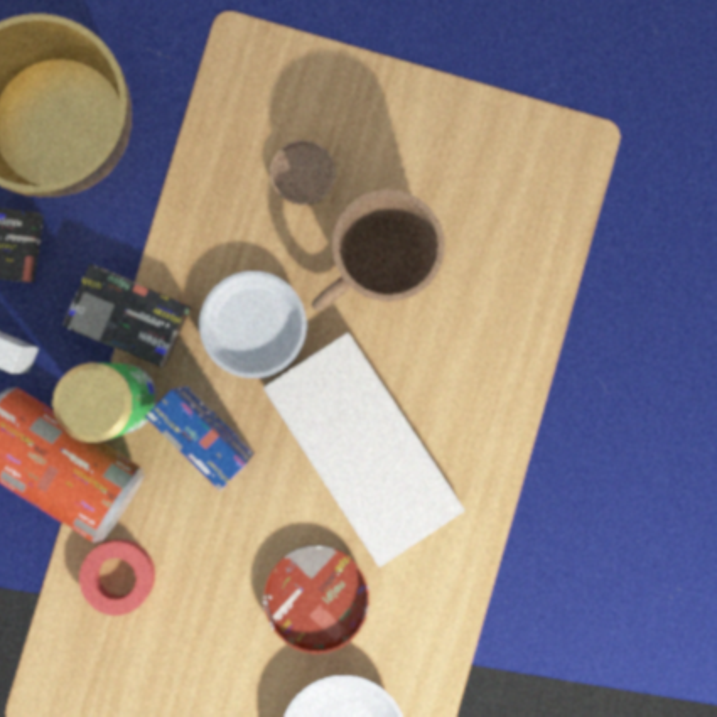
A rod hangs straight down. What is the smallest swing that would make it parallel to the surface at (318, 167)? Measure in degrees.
90°

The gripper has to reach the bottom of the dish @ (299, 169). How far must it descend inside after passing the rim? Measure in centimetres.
0.9 centimetres

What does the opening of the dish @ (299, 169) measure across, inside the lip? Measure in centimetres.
4.8 centimetres

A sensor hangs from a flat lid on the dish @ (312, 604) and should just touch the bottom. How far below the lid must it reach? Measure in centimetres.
1.5 centimetres

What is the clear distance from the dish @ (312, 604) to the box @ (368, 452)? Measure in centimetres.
1.3 centimetres

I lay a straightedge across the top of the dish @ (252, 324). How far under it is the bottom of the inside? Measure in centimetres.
1.7 centimetres

